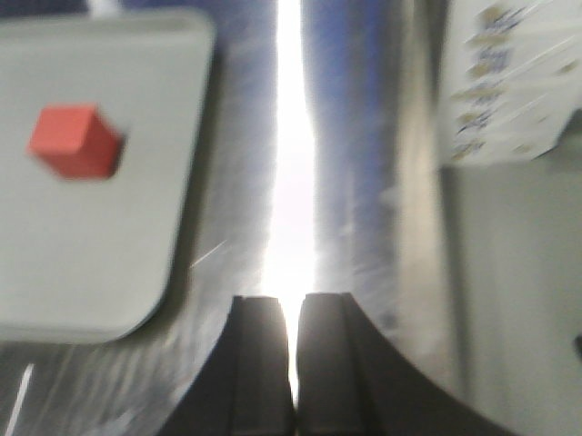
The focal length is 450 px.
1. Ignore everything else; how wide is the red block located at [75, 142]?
5.8 centimeters.
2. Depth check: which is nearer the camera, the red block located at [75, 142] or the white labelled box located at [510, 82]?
The red block.
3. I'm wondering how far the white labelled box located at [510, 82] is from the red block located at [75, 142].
84.3 centimeters.
